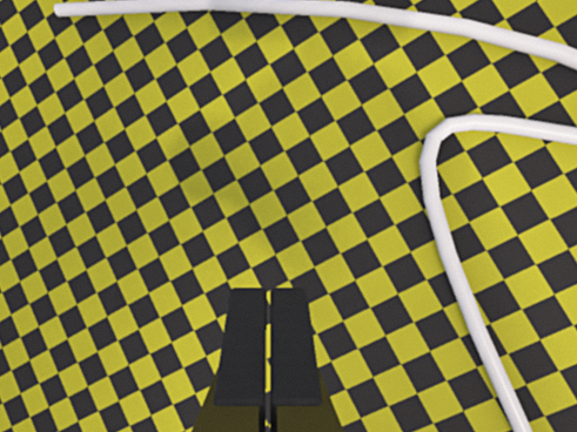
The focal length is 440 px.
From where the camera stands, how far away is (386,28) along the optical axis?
15.6cm

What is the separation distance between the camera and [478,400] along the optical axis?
147 millimetres

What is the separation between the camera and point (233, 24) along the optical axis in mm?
169

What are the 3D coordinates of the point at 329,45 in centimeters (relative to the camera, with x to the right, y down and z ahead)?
(1.5, -6.3, 16.1)

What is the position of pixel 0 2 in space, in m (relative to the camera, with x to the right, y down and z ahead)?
(-0.132, -0.098, 0.194)

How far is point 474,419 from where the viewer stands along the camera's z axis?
5.78 inches

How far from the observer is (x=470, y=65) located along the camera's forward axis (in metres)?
0.150

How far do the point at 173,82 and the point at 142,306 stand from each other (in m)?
0.091

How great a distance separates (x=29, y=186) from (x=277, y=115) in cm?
11.5

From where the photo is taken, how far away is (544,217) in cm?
14.4

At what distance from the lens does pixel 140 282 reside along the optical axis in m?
0.175

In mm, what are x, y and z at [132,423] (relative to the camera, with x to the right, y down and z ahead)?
(-63, 83, 174)

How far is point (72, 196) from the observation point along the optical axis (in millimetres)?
183

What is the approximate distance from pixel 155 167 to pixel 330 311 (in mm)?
89

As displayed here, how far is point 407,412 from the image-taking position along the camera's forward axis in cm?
15.1
